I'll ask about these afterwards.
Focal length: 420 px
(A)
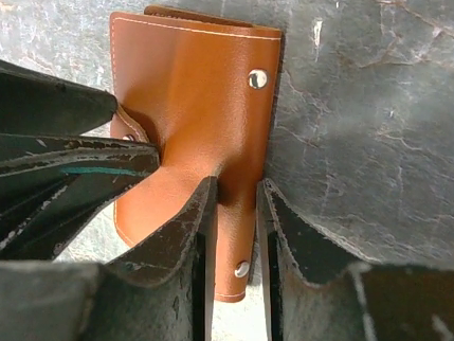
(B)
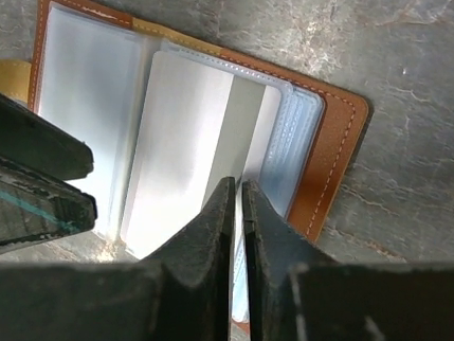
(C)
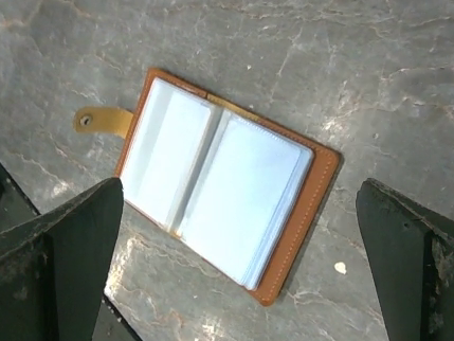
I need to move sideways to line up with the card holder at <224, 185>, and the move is 1 centimeter to the left.
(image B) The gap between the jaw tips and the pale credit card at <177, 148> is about 3 centimeters.
